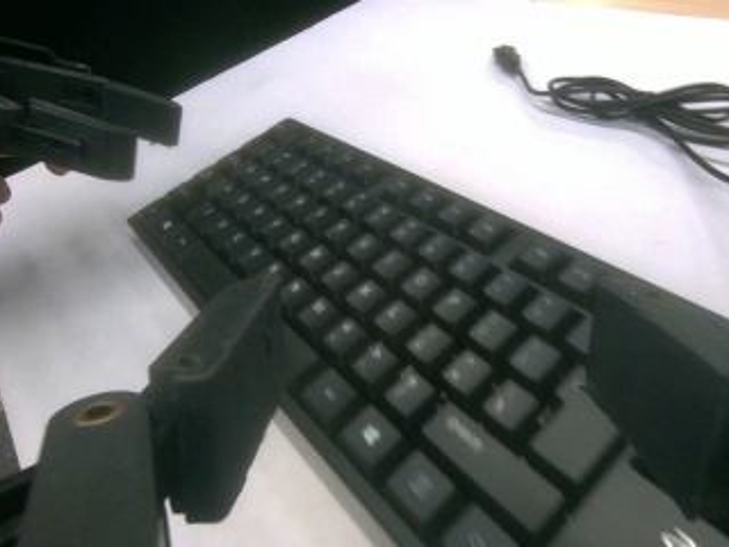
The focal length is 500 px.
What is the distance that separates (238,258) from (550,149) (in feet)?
0.609

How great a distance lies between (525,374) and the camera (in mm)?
163

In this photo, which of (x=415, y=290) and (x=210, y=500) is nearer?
(x=210, y=500)

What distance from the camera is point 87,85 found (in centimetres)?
26.6

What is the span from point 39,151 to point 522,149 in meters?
0.244

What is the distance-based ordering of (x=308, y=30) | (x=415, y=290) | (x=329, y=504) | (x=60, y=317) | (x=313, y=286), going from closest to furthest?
(x=329, y=504) < (x=415, y=290) < (x=313, y=286) < (x=60, y=317) < (x=308, y=30)

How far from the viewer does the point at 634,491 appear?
133 millimetres

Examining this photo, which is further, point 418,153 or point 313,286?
point 418,153

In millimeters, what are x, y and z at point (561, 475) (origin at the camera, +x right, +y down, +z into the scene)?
(57, 58, 140)

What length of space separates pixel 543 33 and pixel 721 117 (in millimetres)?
188

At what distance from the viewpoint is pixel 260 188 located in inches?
11.33

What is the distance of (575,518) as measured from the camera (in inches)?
5.22

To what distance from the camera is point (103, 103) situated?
27.2 centimetres

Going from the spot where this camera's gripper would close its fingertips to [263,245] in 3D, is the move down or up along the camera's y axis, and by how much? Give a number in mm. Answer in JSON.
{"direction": "up", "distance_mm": 21}

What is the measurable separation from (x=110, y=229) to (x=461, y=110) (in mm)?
249

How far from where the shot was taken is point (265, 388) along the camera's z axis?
0.088 m

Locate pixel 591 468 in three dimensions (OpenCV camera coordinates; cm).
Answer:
(6.5, 5.6, 13.9)

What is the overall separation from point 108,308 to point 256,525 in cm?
16.1

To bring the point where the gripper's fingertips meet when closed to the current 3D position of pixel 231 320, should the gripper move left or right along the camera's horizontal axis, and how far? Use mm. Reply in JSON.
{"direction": "left", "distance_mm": 36}

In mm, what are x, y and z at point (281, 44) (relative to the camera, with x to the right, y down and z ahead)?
(-86, -239, 521)

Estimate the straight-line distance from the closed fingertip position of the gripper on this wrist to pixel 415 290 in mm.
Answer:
90

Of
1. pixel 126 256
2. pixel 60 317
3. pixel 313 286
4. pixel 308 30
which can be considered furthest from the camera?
pixel 308 30

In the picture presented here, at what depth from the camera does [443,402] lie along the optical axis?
0.166 metres

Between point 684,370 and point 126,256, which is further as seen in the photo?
point 126,256

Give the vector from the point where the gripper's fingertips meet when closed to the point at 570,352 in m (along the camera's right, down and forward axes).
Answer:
(0.056, 0.021, 0.055)

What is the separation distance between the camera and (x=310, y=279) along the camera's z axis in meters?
0.229

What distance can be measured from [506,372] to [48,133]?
21.1cm
